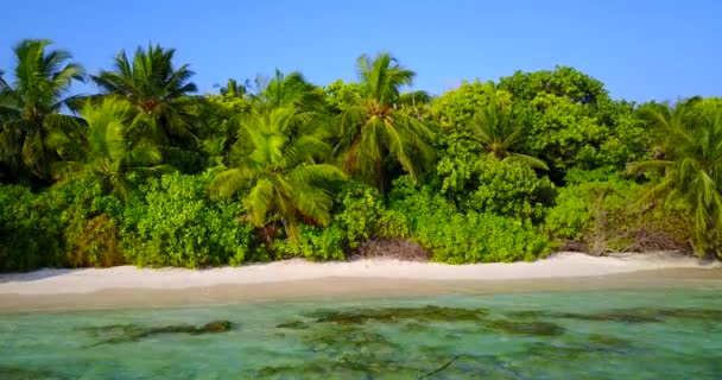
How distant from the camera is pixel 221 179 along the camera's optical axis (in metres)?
15.3

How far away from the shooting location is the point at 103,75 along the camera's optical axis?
2145cm

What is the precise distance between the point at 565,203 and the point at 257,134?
9919 millimetres

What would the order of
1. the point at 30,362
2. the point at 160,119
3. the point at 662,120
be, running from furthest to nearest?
the point at 160,119 → the point at 662,120 → the point at 30,362

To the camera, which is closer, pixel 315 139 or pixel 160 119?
pixel 315 139

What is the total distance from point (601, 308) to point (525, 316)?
2021 mm

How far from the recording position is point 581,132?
928 inches

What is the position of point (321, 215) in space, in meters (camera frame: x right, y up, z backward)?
(-1.04, -0.66, -15.25)

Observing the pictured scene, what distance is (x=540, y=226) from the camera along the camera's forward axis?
1836 centimetres

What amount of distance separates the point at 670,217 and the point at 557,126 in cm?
746

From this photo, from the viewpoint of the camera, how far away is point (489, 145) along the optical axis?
896 inches

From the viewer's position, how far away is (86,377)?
8000mm

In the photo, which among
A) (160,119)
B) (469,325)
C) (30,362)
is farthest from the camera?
(160,119)

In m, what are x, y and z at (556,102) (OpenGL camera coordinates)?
(8.51, 3.80, -25.52)

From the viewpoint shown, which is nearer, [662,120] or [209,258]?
[209,258]

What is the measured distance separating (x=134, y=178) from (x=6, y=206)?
3083 mm

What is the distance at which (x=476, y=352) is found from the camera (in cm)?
925

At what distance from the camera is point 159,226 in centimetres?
1451

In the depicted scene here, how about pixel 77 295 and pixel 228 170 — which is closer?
pixel 77 295

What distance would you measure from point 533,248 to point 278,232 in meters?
7.32

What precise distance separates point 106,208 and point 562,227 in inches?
518

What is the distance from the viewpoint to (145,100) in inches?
859

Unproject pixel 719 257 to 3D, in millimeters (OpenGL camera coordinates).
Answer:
(10873, -2038, -17797)
